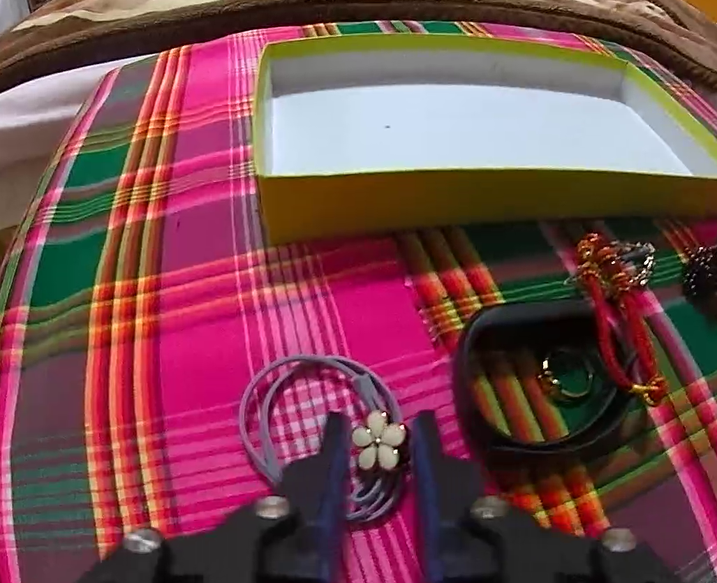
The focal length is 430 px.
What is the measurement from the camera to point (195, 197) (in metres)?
0.19

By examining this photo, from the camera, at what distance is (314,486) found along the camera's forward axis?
0.09 m

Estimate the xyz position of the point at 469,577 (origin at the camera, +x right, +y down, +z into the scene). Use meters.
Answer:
(0.019, 0.050, 0.062)

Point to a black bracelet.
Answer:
[523, 440]

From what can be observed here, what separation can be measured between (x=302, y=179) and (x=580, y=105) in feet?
0.76

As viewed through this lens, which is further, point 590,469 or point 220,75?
point 220,75

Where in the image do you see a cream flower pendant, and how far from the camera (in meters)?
[381, 443], 0.117 meters

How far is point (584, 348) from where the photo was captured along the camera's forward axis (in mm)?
139

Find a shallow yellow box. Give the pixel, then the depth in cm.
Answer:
[488,200], 16.7 cm

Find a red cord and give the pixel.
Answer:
[621, 329]

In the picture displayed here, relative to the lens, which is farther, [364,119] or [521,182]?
[364,119]

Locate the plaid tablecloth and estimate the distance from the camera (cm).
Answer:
(118, 322), 14.7 cm

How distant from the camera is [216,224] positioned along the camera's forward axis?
7.05 inches

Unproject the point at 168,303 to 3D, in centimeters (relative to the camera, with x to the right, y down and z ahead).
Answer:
(-7.3, 0.4, 15.3)

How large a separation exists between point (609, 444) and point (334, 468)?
9.6 cm

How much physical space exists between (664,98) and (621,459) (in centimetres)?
26.7

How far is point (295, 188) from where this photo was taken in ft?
0.49

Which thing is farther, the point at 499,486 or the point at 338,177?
the point at 338,177

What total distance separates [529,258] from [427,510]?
4.80 inches

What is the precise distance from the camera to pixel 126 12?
0.54 metres

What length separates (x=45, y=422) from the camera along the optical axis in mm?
120

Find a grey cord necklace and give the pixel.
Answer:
[266,402]

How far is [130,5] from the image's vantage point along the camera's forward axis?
1.844ft
